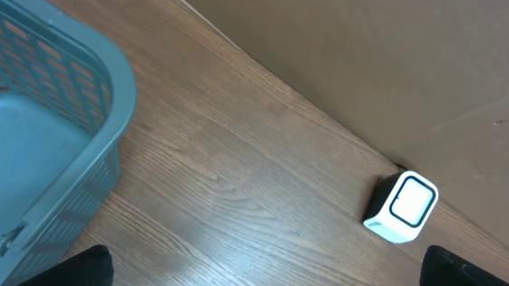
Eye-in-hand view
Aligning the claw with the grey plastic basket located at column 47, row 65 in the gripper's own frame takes 232 mm left and 23 mm up.
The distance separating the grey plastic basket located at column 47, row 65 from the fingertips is 346 mm.
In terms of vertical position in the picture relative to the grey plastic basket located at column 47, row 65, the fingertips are further down.
